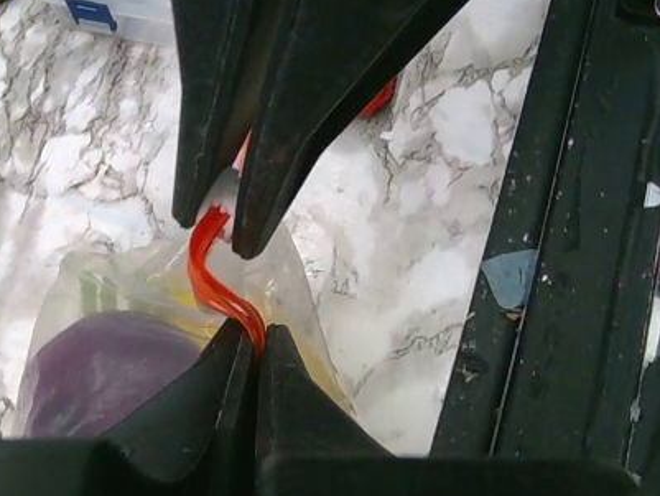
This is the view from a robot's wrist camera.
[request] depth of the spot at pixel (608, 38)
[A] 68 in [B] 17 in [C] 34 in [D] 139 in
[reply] [B] 17 in
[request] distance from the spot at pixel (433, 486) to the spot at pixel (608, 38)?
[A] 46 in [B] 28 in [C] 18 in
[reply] [C] 18 in
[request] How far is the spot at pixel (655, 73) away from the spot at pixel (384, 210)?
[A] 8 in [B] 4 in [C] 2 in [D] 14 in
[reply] [A] 8 in
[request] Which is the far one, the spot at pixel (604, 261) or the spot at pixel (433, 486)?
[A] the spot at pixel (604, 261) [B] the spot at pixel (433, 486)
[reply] [A] the spot at pixel (604, 261)
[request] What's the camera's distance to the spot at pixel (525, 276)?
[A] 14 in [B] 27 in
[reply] [A] 14 in
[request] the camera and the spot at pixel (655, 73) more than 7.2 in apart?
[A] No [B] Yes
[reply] [B] Yes
